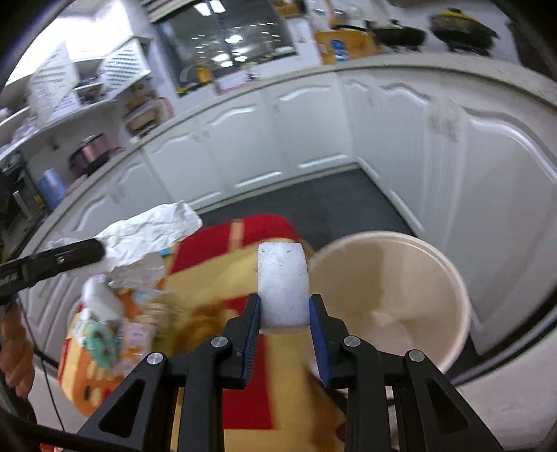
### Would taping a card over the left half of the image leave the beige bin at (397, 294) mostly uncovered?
Yes

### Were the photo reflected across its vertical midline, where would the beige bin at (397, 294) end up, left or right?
Left

